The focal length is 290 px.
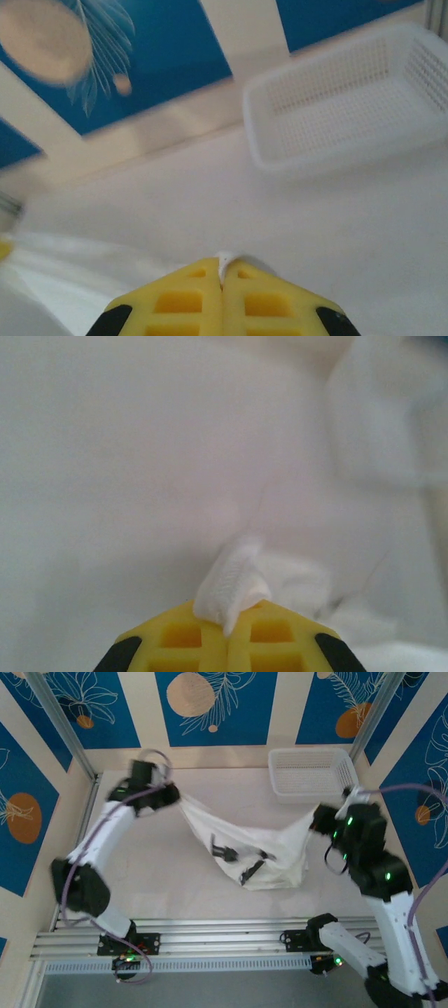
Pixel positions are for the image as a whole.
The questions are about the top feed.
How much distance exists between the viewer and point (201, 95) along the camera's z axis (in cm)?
66.2

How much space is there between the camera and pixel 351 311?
40.2 centimetres

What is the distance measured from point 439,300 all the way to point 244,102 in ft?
1.46

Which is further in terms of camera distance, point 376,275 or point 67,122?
point 67,122

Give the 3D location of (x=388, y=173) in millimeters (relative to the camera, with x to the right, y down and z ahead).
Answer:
(279, 10, 500)

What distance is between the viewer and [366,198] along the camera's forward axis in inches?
19.24

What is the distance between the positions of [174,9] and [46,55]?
27.6 cm

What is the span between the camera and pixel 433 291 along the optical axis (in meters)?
0.38

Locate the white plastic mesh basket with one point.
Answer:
(332, 156)

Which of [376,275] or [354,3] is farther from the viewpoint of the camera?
[354,3]

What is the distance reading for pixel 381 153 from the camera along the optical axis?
1.591 feet

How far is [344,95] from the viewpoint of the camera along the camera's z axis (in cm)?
64.1

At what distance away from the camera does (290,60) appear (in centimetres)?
61.0

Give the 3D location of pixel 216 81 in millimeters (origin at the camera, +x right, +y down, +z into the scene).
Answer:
(-16, -188, 637)

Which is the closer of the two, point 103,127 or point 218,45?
point 218,45

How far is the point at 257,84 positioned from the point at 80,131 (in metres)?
0.45

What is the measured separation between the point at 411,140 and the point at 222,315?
0.50m

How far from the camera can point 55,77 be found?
0.61 m
